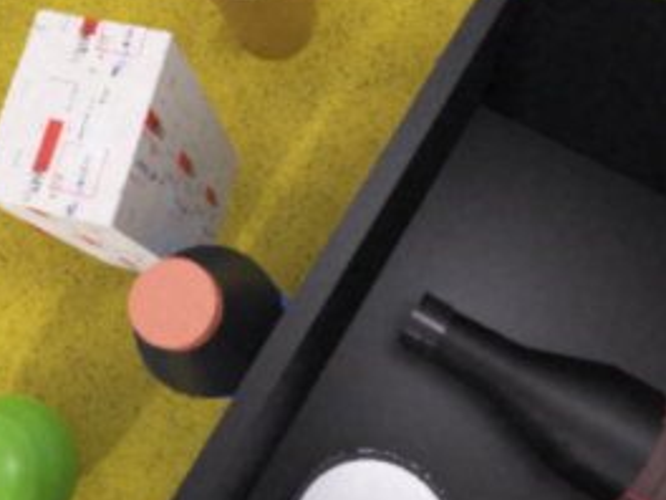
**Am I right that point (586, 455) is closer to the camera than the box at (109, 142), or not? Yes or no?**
no

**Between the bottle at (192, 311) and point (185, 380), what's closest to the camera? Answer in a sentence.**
Weighing the bottle at (192, 311) against point (185, 380) for camera distance, the nearer is the bottle at (192, 311).

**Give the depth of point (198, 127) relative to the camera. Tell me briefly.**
Point (198, 127) lies at roughly 35.7 centimetres from the camera.

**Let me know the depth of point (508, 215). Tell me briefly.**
The depth of point (508, 215) is 44.2 centimetres.

